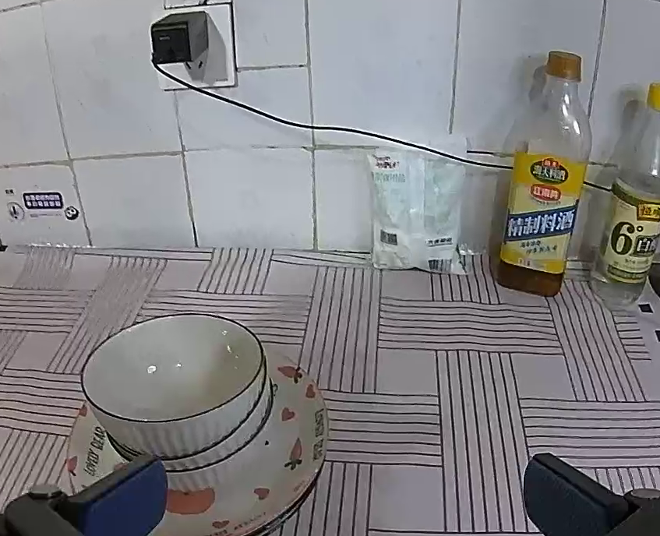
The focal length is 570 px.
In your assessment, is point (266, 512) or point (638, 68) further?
point (638, 68)

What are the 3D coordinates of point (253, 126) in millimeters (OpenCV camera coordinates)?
(-84, -158, 629)

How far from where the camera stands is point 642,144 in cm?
52.1

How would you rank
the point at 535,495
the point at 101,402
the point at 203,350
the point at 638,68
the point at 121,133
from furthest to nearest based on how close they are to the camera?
the point at 121,133, the point at 638,68, the point at 203,350, the point at 101,402, the point at 535,495

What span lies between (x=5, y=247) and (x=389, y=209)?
0.531 meters

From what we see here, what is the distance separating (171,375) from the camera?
0.394 m

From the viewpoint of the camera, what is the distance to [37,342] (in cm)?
56.8

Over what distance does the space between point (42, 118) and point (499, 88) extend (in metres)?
0.531

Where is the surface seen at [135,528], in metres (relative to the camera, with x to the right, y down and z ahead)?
(-0.042, 0.054, 0.109)

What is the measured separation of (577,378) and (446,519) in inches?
8.12

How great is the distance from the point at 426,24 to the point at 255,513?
1.561 ft

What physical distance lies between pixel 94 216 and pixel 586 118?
1.942ft

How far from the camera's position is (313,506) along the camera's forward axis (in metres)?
0.400

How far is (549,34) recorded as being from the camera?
1.759 feet

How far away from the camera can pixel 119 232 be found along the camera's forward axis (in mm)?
720

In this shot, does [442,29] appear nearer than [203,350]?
No

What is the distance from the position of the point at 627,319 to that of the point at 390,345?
0.269 m

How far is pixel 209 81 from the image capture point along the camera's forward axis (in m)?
0.601

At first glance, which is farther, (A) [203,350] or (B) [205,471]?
(A) [203,350]

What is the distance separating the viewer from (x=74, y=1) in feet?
1.815

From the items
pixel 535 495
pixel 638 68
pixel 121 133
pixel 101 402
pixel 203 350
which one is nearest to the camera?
pixel 535 495

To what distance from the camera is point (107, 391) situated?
0.353 m

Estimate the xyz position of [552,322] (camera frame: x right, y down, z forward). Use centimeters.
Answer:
(23.2, 5.3, 57.4)
